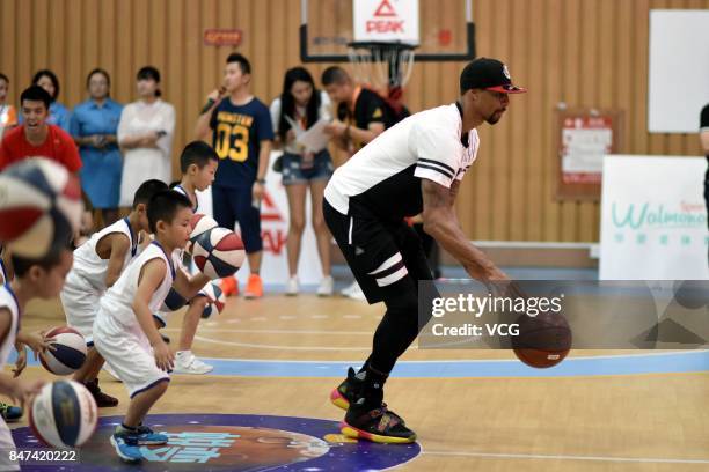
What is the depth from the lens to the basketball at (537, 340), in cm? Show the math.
Edges: (510, 340), (572, 340)
Real size across the view ≈ 31.2 cm
Size in pixels = 572 − 510 = 62 px
Focal length ≈ 1190 px
Depth = focal length × real size ÷ size in pixels = 1190 × 31.2 ÷ 62 = 598.8 cm
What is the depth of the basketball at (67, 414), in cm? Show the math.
Edges: (63, 379), (63, 449)
Real size across the view ≈ 25.9 cm
Size in pixels = 449 − 379 = 70 px
Depth = focal length × real size ÷ size in pixels = 1190 × 25.9 ÷ 70 = 440.3 cm
